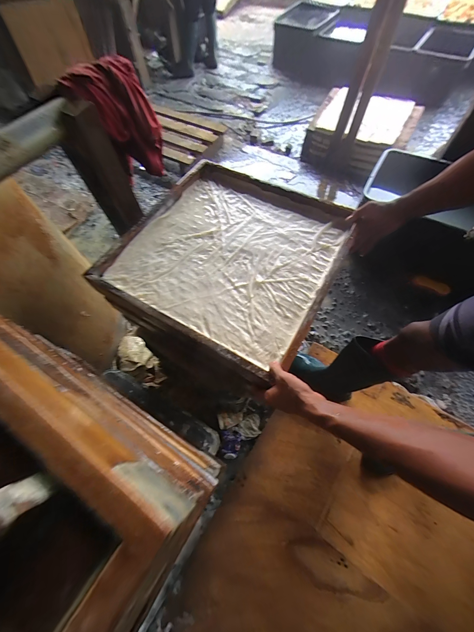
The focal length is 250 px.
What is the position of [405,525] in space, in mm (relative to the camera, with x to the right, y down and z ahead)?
(546, 677, 798)

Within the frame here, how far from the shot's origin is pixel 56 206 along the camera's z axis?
1570mm

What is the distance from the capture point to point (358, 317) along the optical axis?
1161 millimetres

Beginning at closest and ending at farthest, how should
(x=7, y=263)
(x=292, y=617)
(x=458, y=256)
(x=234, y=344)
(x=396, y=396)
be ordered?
(x=234, y=344)
(x=7, y=263)
(x=292, y=617)
(x=396, y=396)
(x=458, y=256)

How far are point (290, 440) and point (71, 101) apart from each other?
114.5 cm

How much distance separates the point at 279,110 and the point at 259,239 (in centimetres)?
233.4

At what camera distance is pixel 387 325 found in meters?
1.13

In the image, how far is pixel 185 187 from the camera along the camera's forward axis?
746 mm

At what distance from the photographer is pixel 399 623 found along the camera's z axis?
2.246ft

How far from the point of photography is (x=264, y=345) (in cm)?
52.0

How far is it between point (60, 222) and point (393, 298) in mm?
1919

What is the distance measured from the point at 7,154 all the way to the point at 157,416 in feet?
2.24

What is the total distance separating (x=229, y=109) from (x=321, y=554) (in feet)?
9.86

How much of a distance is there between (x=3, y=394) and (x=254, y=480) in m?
0.92

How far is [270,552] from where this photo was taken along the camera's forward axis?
0.79m

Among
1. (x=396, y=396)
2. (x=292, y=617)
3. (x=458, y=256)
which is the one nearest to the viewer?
(x=292, y=617)

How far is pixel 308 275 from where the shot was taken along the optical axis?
1.946 feet

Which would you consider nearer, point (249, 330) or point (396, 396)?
point (249, 330)

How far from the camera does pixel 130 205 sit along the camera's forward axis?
2.818 ft

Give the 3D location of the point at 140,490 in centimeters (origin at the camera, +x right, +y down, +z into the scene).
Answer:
(-5.4, 9.7, 13.8)

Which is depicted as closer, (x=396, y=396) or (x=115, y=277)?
(x=115, y=277)

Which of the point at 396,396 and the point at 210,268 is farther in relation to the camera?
the point at 396,396

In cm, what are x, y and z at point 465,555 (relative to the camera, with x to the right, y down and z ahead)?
(68.5, 71.9, 74.1)
